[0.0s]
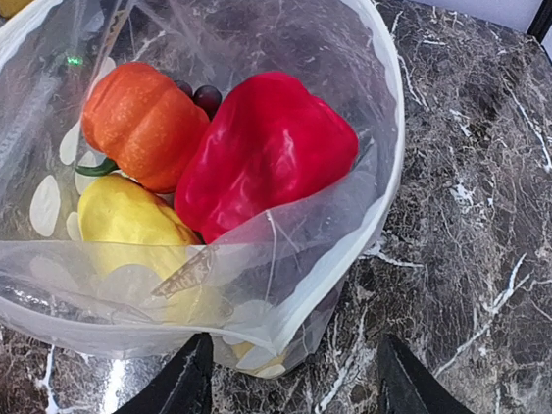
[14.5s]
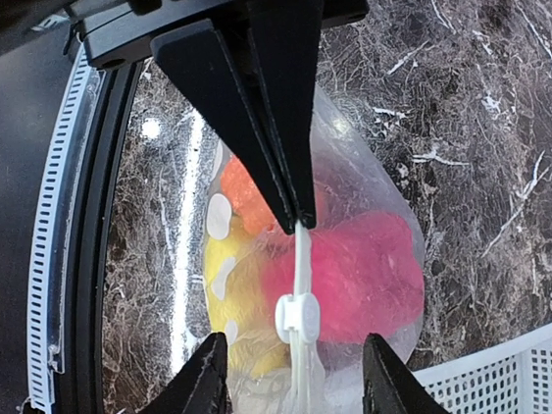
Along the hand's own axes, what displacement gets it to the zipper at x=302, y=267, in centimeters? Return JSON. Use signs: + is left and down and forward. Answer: {"left_cm": -0.2, "down_cm": -1.6, "forward_cm": 2.1}
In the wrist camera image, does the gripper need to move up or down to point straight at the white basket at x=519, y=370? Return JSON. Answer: {"result": "down"}
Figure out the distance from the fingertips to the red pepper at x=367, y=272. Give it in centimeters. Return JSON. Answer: {"result_cm": 7.1}
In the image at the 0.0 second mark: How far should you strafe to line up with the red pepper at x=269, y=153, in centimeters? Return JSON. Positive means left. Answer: {"left_cm": 1.1}
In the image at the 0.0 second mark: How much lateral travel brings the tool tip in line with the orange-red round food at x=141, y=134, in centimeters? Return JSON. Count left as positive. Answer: {"left_cm": 7.1}
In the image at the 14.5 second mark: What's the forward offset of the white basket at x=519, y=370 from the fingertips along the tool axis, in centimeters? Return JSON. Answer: {"result_cm": 9.8}
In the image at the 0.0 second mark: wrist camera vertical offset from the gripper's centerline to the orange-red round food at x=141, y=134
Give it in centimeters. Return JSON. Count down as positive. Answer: {"down_cm": -4.4}
